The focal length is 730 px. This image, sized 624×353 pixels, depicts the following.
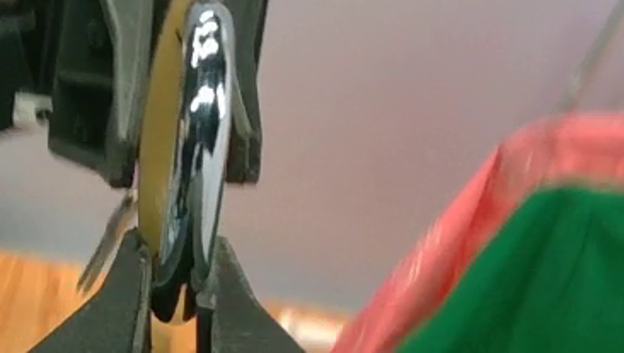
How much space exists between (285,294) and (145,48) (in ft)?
2.705

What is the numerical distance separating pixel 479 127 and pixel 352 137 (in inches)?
6.01

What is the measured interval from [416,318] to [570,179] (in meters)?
0.180

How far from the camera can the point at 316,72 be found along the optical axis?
81.6 centimetres

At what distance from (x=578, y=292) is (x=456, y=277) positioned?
11.2 centimetres

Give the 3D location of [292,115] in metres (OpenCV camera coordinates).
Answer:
(-0.024, -0.070, 0.837)

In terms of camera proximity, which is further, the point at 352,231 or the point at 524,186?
the point at 352,231

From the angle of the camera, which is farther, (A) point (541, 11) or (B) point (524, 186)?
(A) point (541, 11)

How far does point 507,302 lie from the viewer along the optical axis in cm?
55.6

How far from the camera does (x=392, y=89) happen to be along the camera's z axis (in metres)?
0.846

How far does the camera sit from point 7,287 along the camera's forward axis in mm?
711

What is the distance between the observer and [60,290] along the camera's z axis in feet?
2.418

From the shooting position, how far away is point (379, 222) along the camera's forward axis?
3.080 feet

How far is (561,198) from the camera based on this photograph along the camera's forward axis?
1.710 ft

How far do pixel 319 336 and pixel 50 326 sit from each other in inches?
11.61

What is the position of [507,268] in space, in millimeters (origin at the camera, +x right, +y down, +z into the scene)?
(136, 65, 542)

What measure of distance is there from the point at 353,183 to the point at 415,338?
355mm

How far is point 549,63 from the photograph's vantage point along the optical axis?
2.841 ft

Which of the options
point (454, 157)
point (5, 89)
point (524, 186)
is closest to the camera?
point (5, 89)

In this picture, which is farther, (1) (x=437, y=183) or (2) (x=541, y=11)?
(1) (x=437, y=183)

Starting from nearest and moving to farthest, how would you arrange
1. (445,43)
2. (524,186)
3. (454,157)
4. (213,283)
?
(213,283)
(524,186)
(445,43)
(454,157)

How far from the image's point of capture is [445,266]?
62.8 cm

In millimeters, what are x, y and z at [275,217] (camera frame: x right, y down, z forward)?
(-47, 50, 906)
